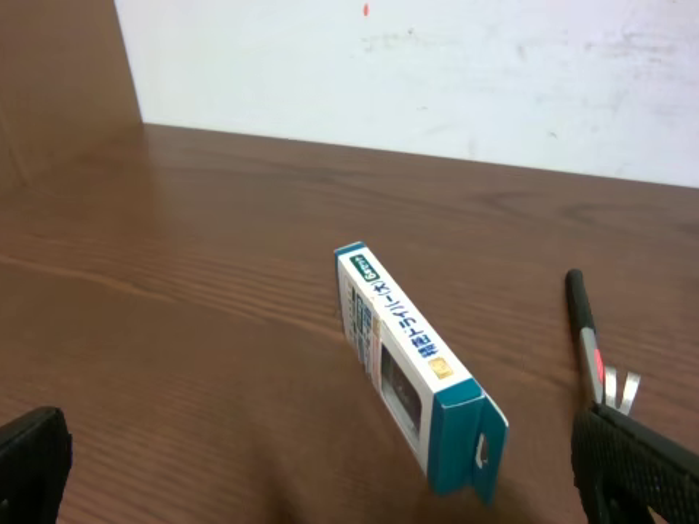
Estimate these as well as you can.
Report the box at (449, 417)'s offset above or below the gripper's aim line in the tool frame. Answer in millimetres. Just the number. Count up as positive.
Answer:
-80
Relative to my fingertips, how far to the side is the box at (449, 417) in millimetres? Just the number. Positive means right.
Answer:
50
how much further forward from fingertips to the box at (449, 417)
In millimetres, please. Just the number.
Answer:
86
